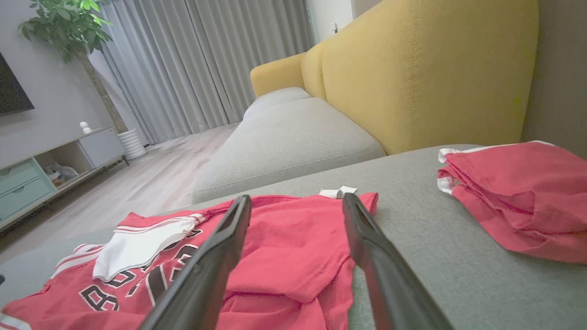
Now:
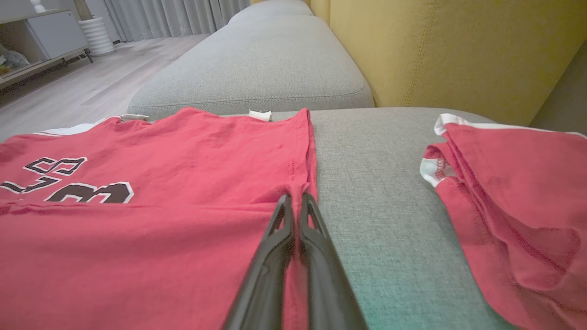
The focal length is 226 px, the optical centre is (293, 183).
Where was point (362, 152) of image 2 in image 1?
[394, 184]
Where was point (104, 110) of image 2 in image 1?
[147, 202]
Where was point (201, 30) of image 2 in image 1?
[216, 124]
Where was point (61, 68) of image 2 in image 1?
[102, 174]
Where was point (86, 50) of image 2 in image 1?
[123, 156]
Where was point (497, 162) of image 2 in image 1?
[483, 169]
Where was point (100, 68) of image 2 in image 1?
[136, 169]
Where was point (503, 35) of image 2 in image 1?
[469, 86]
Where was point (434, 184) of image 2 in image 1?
[450, 192]
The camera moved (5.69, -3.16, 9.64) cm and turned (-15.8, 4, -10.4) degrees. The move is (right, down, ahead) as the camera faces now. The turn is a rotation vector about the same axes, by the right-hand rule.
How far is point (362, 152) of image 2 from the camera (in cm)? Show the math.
In image 1: (394, 184)
Lens distortion: small
Corrected for the turn = (394, 184) rotated by (15.8, -4, 10.4) degrees = (382, 139)
Shift in x = 382 - 362 = 20 px
Pixels from centre = 382 - 293 = 89 px
Depth = (focal length * move right - pixels from centre * move ahead) / shift = (226 * 5.69 - 89 * 9.64) / 20 = (1285.94 - 857.96) / 20 = 427.98 / 20 = 21.4 cm
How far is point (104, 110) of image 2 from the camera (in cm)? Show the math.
In image 1: (147, 202)
Lens distortion: too large to triangulate
Estimated depth: about 130.6 cm
